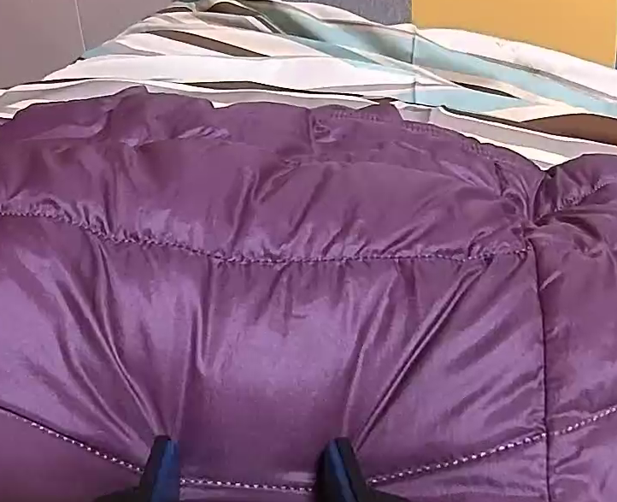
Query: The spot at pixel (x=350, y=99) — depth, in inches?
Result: The camera is 16.8 in from the spot at pixel (x=350, y=99).
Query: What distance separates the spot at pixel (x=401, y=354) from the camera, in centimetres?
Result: Close to 12.7 cm.
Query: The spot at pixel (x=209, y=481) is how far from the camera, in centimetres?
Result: Maybe 11.9 cm.
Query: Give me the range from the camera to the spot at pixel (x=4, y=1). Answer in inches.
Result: Somewhere near 51.5 in.
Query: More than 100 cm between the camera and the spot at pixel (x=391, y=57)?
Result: No
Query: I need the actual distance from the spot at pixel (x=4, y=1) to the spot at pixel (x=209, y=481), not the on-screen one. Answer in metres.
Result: My estimate is 1.713 m.
